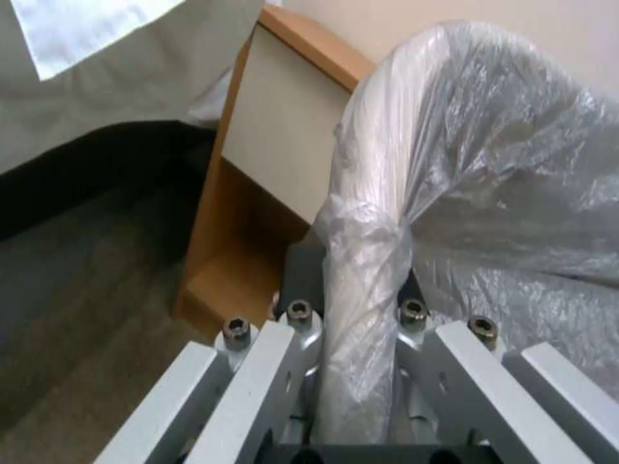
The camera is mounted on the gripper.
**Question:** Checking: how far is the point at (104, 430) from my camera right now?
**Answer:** 42.2 cm.

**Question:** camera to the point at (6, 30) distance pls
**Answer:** 17.5 cm.

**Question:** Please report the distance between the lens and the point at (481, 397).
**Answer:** 6.9 cm.

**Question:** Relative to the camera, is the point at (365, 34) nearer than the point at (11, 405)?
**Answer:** No.

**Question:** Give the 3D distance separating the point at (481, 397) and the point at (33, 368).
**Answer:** 55.8 cm.

